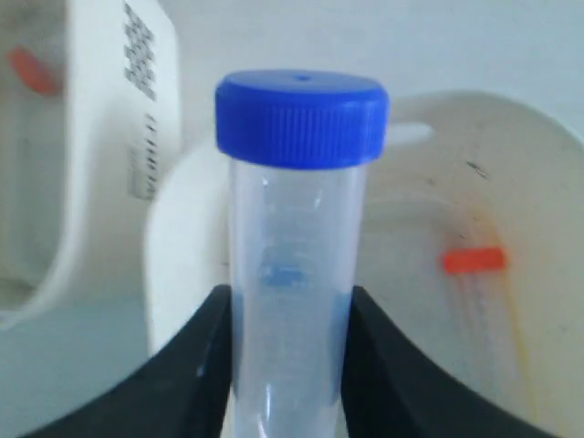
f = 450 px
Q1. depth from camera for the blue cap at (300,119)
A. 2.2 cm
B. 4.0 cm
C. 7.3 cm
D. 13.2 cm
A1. C

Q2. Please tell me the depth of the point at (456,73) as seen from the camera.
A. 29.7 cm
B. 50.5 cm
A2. A

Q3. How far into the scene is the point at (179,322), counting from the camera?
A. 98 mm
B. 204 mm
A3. B

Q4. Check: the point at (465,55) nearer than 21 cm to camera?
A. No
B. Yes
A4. A

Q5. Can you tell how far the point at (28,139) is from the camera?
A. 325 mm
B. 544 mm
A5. A

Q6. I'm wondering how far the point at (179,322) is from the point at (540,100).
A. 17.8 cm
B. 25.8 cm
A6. B

